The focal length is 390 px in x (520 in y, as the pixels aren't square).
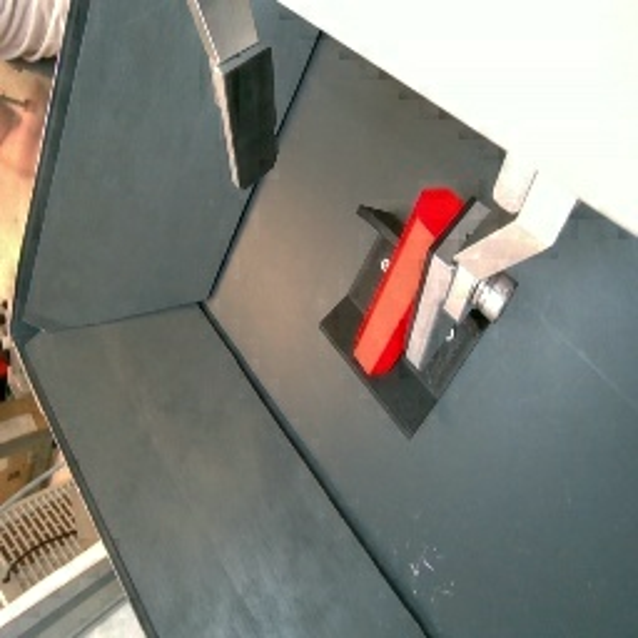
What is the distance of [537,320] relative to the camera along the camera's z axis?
1.057ft

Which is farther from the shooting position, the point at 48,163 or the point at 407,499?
the point at 48,163

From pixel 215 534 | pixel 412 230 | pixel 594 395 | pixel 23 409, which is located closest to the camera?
pixel 412 230

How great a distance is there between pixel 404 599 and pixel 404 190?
31.4 cm

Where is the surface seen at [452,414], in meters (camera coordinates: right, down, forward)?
(0.132, 0.068, 0.364)

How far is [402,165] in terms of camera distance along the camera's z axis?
37.1cm

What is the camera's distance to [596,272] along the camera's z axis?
0.30m

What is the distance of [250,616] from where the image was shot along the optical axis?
1.285ft

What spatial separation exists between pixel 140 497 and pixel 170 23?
1.243 feet

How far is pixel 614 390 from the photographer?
0.30 meters

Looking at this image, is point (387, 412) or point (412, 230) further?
point (387, 412)

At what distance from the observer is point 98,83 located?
40.1cm

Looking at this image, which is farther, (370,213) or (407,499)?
(407,499)

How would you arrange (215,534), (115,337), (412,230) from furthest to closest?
(115,337), (215,534), (412,230)

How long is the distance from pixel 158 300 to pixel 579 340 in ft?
1.52

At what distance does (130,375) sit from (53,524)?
94.7cm

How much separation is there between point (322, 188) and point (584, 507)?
322 mm

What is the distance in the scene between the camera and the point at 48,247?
1.535ft

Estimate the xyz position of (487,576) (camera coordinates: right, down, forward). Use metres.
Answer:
(0.163, 0.181, 0.359)

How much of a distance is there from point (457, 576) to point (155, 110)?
0.47 meters

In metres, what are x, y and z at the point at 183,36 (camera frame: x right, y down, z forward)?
(-0.130, -0.214, 0.389)

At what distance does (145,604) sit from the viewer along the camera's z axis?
398 mm

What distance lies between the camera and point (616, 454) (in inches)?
11.84
